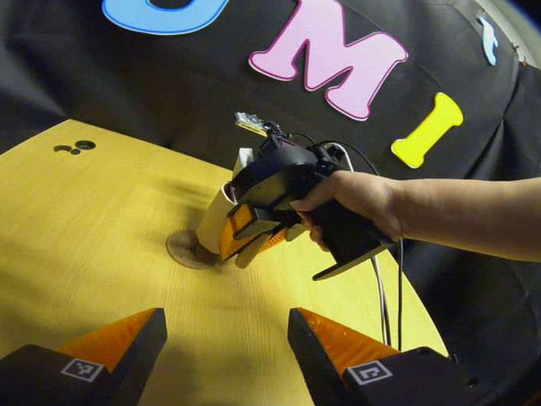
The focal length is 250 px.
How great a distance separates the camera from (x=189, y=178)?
554 millimetres

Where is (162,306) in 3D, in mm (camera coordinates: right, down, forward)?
(-130, 149, 266)

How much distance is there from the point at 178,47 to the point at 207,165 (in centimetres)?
36.2

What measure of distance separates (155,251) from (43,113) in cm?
54.6

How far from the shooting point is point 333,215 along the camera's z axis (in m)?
0.249

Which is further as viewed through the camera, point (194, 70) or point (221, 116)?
point (221, 116)

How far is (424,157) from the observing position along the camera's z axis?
728 mm

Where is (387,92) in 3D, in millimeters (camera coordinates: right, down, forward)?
(332, -334, 567)

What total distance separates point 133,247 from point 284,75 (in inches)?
20.32

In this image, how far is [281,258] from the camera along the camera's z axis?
0.470m

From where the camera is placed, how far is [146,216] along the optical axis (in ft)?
1.259

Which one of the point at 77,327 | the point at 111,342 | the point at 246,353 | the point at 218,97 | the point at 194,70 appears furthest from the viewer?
the point at 218,97

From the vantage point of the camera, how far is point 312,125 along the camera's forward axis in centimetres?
61.7

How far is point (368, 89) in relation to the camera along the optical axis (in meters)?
0.557

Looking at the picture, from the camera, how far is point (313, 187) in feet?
0.867

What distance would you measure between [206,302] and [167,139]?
19.10 inches

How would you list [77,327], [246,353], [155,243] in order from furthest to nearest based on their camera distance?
[155,243]
[246,353]
[77,327]

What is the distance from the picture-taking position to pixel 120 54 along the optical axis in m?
0.393

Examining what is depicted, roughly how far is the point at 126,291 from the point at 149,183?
0.918ft

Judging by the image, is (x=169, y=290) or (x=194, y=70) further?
(x=194, y=70)

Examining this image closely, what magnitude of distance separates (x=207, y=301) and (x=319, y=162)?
248 millimetres

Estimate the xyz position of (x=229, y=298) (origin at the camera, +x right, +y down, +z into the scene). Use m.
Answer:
(-0.055, 0.156, 0.332)

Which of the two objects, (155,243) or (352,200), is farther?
(155,243)
